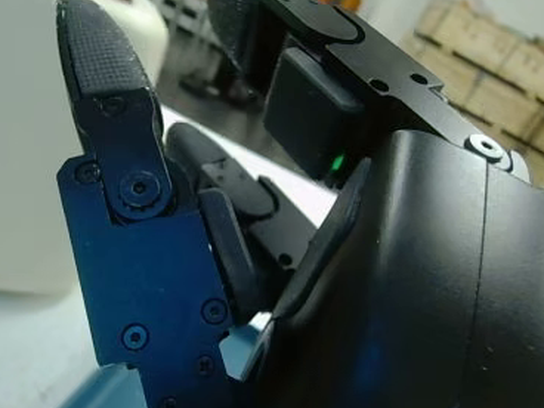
Camera-to-spot at pixel column 52, row 62 range, in millimetres? Format: JSON -> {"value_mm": 180}
Which lies at the greater depth: the spot at pixel column 470, row 24 or the spot at pixel column 117, row 395? Format: JSON -> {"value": "spot at pixel column 470, row 24"}
I'm wondering how far the spot at pixel column 478, row 102 is from the spot at pixel column 470, row 24. Measure in millimetres. Format: JSON -> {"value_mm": 440}
Camera distance of the spot at pixel column 5, row 24, in millimetres? Format: JSON -> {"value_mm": 167}
Can you tell how far the spot at pixel column 39, row 175 is from the camera, in millimetres? Format: JSON -> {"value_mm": 203}
depth check: the spot at pixel column 76, row 148 vs the spot at pixel column 478, row 102, which is farther
Format: JSON -> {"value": "spot at pixel column 478, row 102"}
How far is the spot at pixel column 76, row 148 located from the spot at pixel column 39, row 175, in millimetres? Format: JSON -> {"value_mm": 21}
